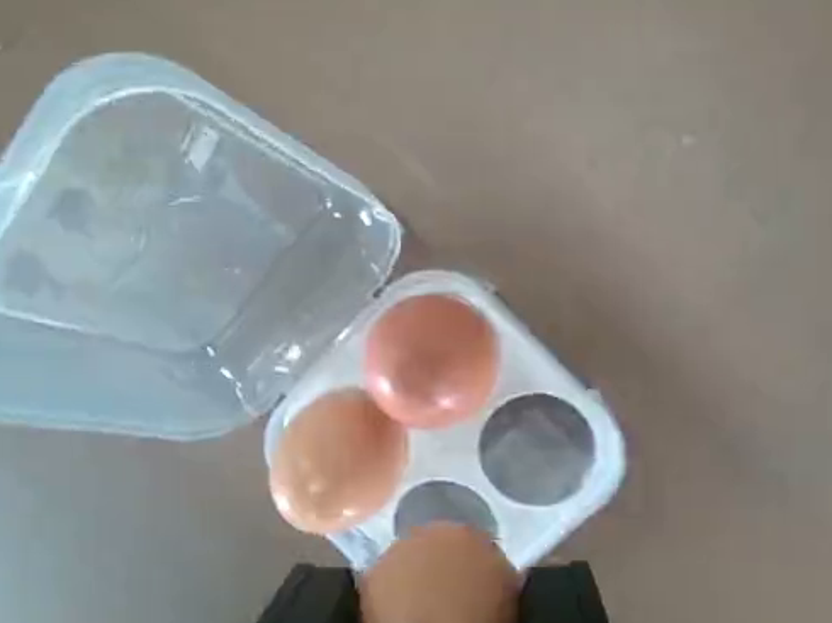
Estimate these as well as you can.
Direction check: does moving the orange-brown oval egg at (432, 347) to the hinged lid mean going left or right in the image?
left
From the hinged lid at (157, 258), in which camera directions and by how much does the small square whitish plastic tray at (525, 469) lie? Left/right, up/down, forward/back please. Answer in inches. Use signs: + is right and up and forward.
+4.4, -2.7, +2.5
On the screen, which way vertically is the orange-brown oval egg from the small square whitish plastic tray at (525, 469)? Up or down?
up
